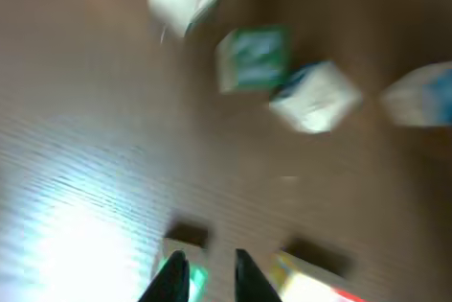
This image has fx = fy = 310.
What would it take, sideways and vertically, for the arm to point at the red-and-yellow cube at (322, 301) (millimeters)? A rough figure will do. -> 73 mm right / 87 mm down
What is the remaining forward travel for the fingers to reach the red-and-yellow cube at (322, 301) (millimeters)? A rough figure will do. -> 68 mm
